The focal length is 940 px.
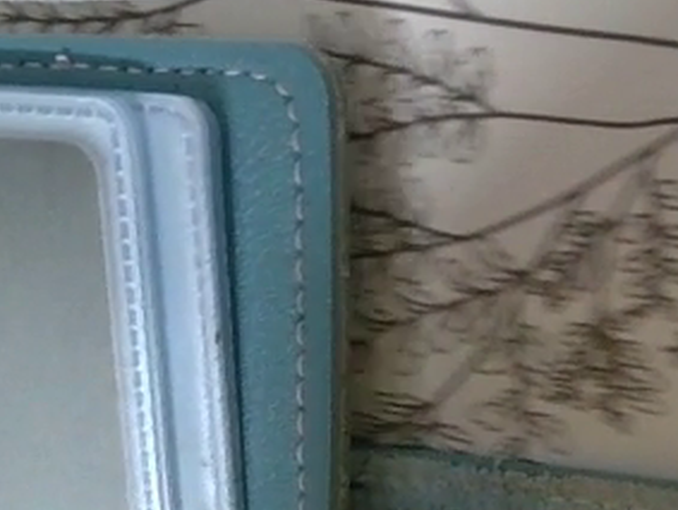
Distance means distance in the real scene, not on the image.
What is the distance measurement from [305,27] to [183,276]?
26 millimetres

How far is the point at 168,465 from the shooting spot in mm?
96

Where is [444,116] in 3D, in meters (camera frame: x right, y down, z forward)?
(0.010, -0.012, 0.083)

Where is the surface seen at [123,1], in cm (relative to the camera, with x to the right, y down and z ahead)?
(-2.1, -2.5, 9.3)

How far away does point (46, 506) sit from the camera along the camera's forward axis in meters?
0.107

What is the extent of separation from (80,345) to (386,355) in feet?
0.101

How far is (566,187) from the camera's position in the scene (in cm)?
8.1

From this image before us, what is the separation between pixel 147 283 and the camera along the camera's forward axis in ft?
0.295

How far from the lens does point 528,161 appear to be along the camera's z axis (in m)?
0.081

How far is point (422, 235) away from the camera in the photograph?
8.8 centimetres

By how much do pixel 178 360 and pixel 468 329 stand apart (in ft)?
0.091

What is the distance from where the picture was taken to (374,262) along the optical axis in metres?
0.090

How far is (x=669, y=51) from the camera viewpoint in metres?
0.074

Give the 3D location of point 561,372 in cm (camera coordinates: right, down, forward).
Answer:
(2.1, 1.1, 8.6)

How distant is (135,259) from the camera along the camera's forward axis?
0.294 feet

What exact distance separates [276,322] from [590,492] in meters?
0.034

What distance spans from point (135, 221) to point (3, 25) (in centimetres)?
2.8
